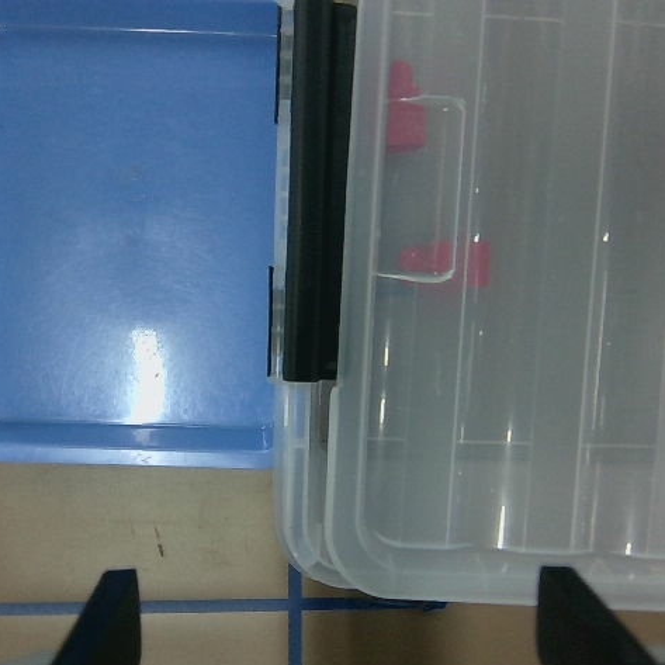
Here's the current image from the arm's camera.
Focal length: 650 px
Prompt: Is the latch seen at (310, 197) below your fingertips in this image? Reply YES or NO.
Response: NO

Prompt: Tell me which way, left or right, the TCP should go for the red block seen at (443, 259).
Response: right

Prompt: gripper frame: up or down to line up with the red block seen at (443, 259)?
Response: up

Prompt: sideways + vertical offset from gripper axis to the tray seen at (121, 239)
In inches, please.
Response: left: 5.3 inches and up: 3.8 inches

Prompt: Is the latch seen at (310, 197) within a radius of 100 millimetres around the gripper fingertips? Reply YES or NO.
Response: NO

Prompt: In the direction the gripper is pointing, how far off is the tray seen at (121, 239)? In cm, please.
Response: approximately 31.9 centimetres

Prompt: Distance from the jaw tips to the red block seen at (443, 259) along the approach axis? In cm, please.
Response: approximately 17.9 centimetres

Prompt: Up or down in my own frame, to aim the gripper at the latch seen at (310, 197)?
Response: up

